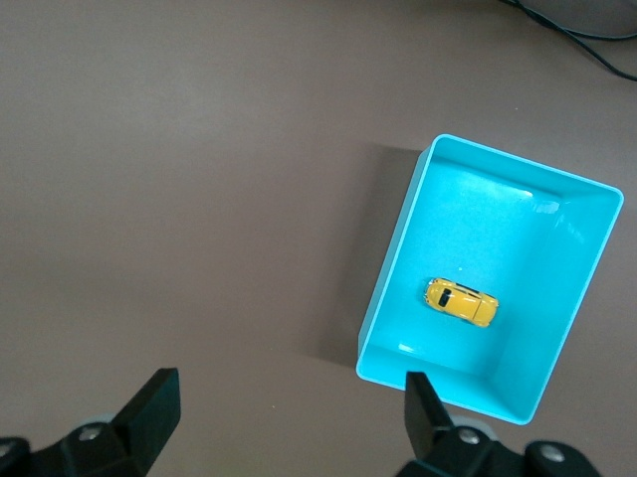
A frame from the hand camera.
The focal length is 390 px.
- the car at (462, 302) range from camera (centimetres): 54
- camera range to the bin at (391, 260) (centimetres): 48
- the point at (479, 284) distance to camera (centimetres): 57
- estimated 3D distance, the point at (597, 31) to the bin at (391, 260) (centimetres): 43
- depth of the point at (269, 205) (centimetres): 56
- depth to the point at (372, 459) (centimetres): 62
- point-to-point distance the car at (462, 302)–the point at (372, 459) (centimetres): 30
